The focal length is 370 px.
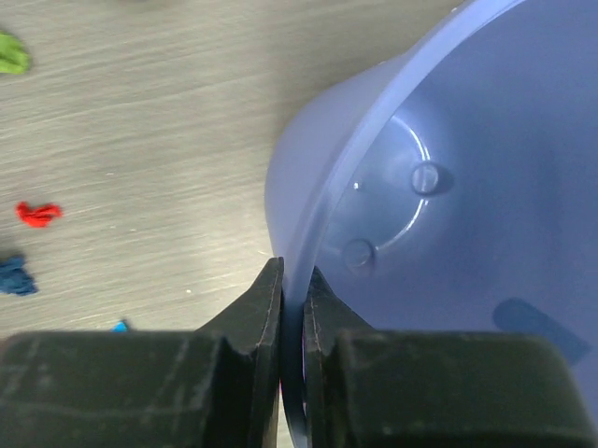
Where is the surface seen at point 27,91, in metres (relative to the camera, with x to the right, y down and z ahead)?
(-0.278, -0.134, 0.368)

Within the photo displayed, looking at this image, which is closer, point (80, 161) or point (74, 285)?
point (80, 161)

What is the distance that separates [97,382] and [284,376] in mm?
84

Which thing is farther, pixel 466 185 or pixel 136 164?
pixel 136 164

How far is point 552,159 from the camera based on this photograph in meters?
0.24

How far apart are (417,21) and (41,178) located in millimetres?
427

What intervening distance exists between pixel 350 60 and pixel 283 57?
0.228 feet

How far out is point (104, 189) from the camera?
390mm

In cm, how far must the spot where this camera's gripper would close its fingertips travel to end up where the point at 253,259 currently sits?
27.0

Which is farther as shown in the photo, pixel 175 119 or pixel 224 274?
pixel 224 274

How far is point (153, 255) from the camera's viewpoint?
0.41 m

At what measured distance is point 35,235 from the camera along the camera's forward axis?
0.40 metres

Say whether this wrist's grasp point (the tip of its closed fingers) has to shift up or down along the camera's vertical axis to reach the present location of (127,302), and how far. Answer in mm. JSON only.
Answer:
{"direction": "down", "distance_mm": 73}

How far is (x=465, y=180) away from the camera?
0.30 meters

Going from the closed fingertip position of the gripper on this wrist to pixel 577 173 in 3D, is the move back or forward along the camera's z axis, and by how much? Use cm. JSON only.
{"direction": "forward", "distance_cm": 8.3}

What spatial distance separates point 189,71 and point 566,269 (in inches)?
14.48

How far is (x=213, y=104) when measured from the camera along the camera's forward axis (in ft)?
1.25

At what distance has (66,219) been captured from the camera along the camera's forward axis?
39.5 centimetres

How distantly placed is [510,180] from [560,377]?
10.89 inches

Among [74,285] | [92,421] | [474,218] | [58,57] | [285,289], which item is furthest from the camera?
[74,285]

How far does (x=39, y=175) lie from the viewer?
384 millimetres

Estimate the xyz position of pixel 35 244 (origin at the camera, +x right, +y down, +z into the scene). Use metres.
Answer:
(-0.291, 0.022, 0.398)

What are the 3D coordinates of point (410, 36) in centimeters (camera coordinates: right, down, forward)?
(11.4, -19.4, 37.6)

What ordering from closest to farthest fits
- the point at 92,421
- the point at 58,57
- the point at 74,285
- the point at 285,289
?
1. the point at 92,421
2. the point at 285,289
3. the point at 58,57
4. the point at 74,285

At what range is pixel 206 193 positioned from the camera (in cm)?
39.7

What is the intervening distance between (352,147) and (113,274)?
0.39 meters

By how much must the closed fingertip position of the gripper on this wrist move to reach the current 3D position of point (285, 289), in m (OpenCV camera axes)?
(-0.002, 0.001, -0.043)
